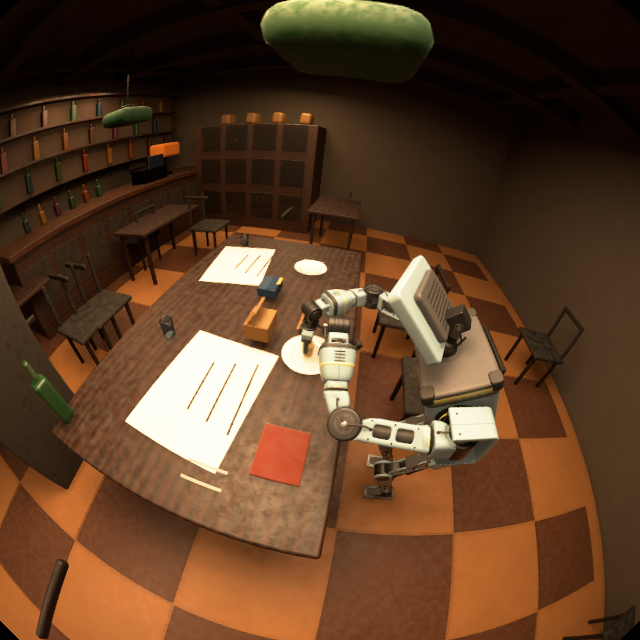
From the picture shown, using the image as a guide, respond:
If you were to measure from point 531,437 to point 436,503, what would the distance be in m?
1.228

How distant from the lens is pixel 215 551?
1004 mm

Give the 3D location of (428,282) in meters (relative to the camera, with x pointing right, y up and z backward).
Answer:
(0.299, 0.103, -0.684)

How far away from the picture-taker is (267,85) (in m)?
3.636

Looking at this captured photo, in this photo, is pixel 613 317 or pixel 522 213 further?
pixel 522 213

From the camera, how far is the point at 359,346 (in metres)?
0.890

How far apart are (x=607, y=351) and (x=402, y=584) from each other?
2.752 meters

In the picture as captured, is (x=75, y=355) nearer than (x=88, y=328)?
No

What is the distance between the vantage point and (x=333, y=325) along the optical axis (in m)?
0.810

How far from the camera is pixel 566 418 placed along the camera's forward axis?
6.061 feet

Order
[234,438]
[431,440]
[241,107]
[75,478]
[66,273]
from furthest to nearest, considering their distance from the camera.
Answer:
[241,107], [66,273], [75,478], [234,438], [431,440]

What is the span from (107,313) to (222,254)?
1.161 meters

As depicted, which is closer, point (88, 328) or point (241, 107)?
point (88, 328)

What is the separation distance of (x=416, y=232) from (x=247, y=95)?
14.877ft

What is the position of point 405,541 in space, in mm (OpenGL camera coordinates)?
(517, -1339, -1147)

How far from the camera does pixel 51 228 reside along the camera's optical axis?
1.682 meters

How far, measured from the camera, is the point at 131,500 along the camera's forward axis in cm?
109.9

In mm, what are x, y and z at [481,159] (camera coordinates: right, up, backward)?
(3147, 3127, -3820)

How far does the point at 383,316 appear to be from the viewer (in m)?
2.114

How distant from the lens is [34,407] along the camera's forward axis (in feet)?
2.664

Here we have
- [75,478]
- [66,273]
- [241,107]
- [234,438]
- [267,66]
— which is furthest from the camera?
[241,107]

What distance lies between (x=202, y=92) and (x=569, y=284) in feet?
23.779

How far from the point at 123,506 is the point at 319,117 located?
5.926m
